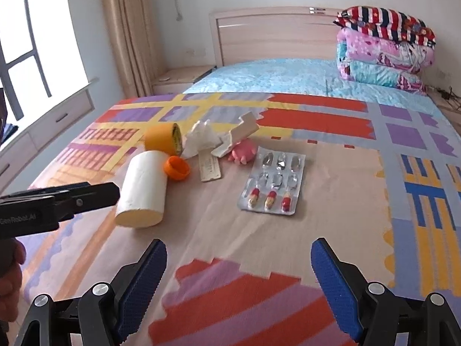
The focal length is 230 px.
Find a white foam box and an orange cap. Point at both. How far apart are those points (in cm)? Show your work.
White foam box: pixel (238, 132), depth ≈ 26.2 cm
Orange cap: pixel (177, 168), depth ≈ 26.7 cm
Difference in the image plane ≈ 8.3 cm
Depth difference = 26.7 − 26.2 = 0.5 cm
Distance = √(difference in the image plane² + depth difference²) = √(8.3² + 0.5²) = 8.3 cm
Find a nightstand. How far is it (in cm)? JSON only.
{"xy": [184, 78], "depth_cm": 172.8}
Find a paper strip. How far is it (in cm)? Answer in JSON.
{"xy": [211, 168], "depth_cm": 27.8}
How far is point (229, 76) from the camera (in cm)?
145.9
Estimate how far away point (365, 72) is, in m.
1.154
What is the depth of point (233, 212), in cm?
22.8
